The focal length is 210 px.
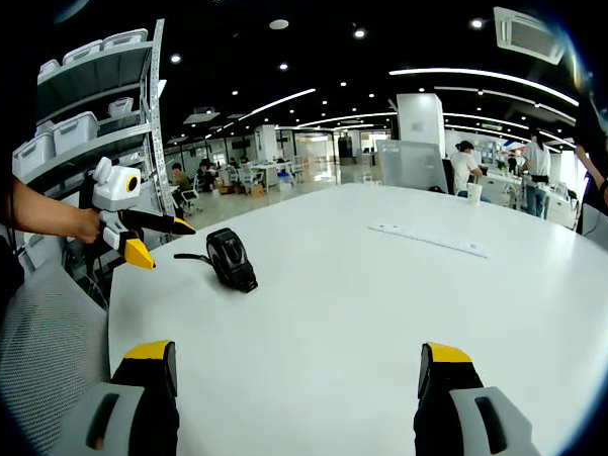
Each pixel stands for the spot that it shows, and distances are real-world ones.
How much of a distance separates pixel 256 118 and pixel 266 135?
0.69 metres

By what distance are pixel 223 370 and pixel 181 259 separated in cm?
33.0

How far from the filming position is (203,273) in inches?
14.24

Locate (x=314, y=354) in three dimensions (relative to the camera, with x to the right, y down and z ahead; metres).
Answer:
(0.011, 0.127, 0.190)

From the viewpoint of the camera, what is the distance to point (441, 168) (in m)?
1.07

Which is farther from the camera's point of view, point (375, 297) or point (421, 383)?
point (375, 297)

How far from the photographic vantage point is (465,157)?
6.463ft

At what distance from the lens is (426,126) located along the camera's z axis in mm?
4063

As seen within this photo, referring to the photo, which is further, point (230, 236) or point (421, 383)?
point (230, 236)

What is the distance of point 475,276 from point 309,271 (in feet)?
0.96

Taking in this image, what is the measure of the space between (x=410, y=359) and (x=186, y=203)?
175.52 inches

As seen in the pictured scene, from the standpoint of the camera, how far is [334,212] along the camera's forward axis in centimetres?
64.4

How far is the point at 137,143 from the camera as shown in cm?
93.4

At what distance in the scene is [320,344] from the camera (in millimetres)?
203

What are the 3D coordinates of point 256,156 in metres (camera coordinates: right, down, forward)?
(-1.289, -1.983, 5.559)

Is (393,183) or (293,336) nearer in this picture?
(293,336)

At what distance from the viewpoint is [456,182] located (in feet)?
6.97
